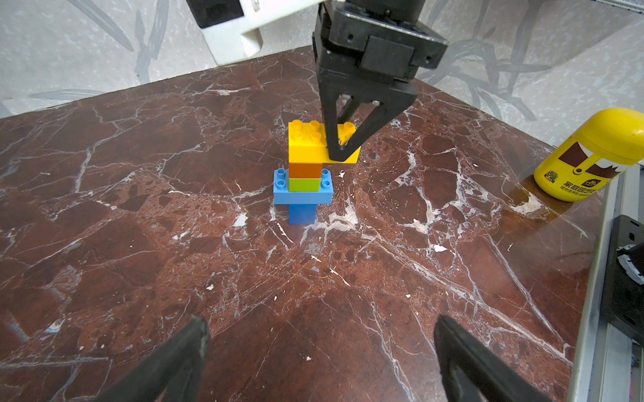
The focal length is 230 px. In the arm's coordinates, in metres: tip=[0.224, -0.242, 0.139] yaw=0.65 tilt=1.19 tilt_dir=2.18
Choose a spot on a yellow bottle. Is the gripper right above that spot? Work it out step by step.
Yellow bottle: pixel (588, 156)
Spot straight below the gripper: (304, 369)
Error right in the image ≈ 0.378 m
Error up in the image ≈ 0.219 m
Image right, in the arm's axes = (cos(yaw), sin(yaw)) = (cos(0.65), sin(0.65)) = (0.796, 0.605)
Image up, in the arm's axes = (-sin(yaw), cos(yaw)) = (-0.605, 0.796)
Move = error right × image right + error up × image up = 0.378 × (0.796, 0.605) + 0.219 × (-0.605, 0.796) = (0.168, 0.403) m
Target = tip + move = (0.224, -0.242) + (0.168, 0.403) = (0.392, 0.161) m
Distance to move = √(0.168² + 0.403²) = 0.437 m
Lined up (within 0.02 m)? 0.437 ≥ 0.02, so no
